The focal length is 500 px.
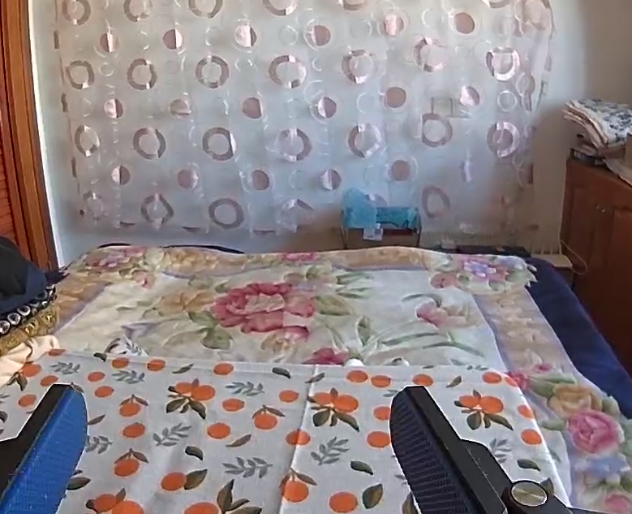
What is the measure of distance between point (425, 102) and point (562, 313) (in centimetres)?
112.9

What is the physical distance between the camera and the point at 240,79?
1.933m

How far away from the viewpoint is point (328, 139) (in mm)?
2016

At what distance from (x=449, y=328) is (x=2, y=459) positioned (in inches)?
41.94

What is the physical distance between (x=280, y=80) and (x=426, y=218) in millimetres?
818

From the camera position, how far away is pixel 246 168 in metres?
2.061

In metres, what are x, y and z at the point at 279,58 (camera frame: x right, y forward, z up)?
(-0.130, 1.902, 0.792)

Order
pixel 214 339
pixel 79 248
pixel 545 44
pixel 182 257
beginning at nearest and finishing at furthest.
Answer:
pixel 214 339 → pixel 182 257 → pixel 545 44 → pixel 79 248

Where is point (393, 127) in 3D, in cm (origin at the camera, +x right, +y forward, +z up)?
(32.0, 199.0, 52.3)

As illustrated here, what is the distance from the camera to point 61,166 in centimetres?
204.5

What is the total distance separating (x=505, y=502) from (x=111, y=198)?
2258mm

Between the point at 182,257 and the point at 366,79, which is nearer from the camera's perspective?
the point at 182,257

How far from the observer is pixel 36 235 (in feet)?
4.152

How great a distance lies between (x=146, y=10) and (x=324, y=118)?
871 millimetres

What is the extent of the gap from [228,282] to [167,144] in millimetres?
961

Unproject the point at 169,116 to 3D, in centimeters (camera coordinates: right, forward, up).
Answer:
(-59.8, 198.3, 58.9)

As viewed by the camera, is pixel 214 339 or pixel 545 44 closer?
pixel 214 339

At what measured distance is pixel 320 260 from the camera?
1459mm

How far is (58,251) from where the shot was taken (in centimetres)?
219.3

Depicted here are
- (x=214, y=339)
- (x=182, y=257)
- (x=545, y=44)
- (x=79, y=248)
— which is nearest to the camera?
(x=214, y=339)

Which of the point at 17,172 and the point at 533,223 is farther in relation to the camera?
the point at 533,223

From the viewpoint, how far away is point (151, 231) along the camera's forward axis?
2.157m

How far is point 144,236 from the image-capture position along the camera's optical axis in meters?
2.169
